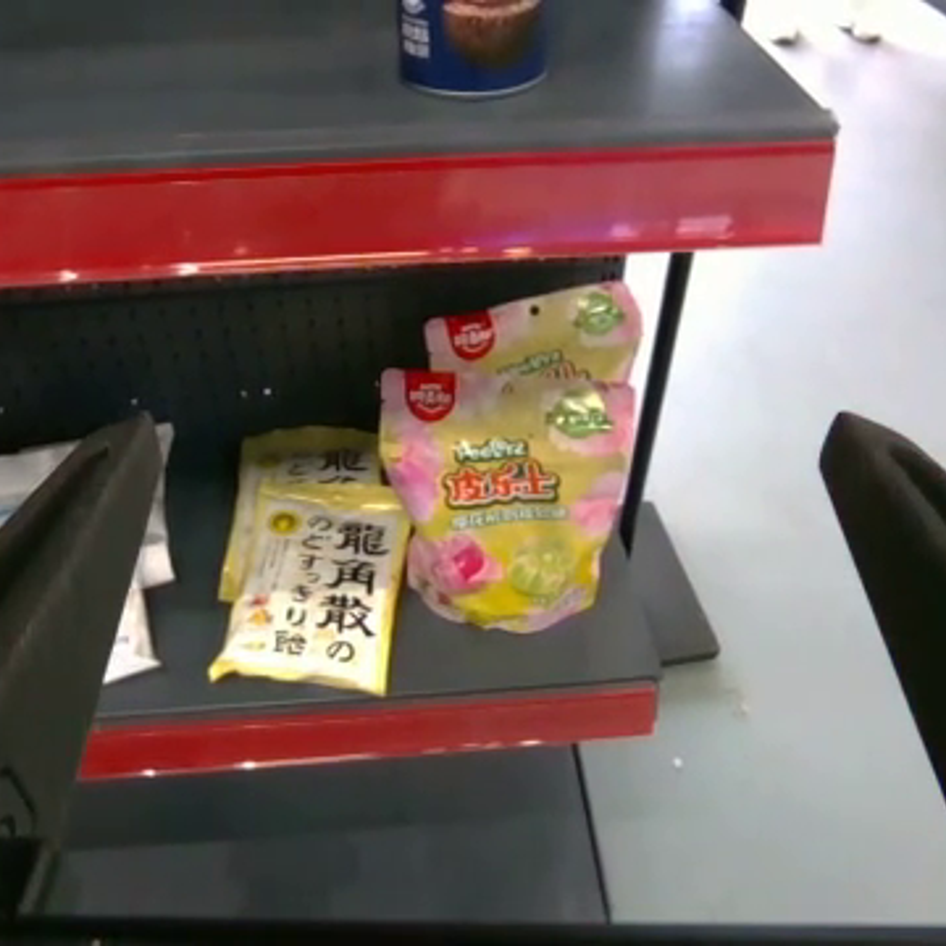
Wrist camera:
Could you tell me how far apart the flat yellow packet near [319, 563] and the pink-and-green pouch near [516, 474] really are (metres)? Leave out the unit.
0.186

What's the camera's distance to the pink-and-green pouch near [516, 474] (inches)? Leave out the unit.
23.3

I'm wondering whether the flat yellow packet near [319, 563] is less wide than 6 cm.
nope

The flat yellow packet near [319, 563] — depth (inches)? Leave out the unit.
26.9

